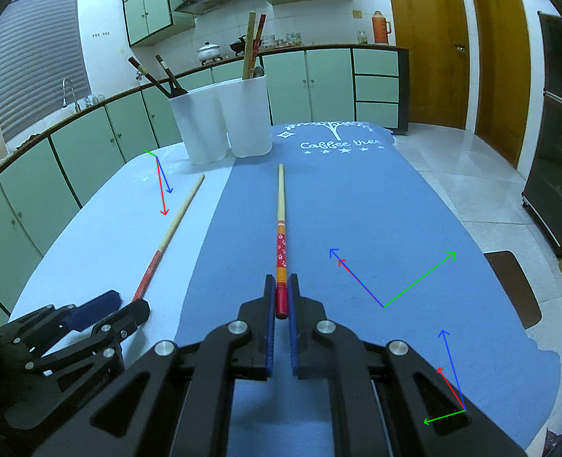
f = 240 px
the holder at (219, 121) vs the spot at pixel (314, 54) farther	The spot at pixel (314, 54)
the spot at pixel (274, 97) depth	1776 millimetres
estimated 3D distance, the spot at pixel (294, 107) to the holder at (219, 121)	1726 millimetres
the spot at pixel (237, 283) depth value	170 millimetres
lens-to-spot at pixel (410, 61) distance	1641 millimetres
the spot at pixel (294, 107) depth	1804 millimetres
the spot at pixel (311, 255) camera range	182 millimetres
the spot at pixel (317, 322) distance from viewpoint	80 millimetres
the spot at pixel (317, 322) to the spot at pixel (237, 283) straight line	101 millimetres
